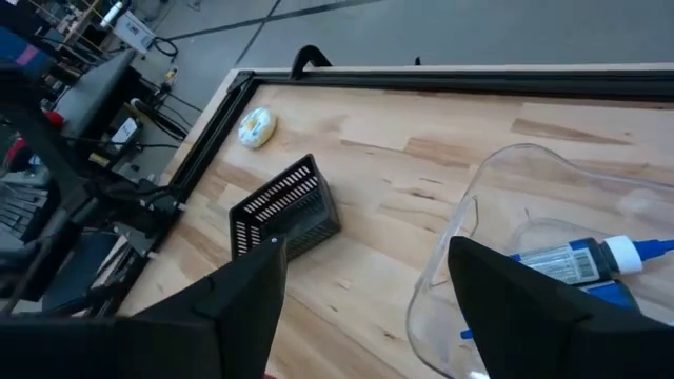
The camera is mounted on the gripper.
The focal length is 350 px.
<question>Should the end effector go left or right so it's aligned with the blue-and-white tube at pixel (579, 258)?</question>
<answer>Right.</answer>
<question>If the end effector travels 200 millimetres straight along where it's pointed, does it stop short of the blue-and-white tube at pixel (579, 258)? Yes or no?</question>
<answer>No.</answer>
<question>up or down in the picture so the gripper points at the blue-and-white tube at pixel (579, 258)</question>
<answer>Down.</answer>
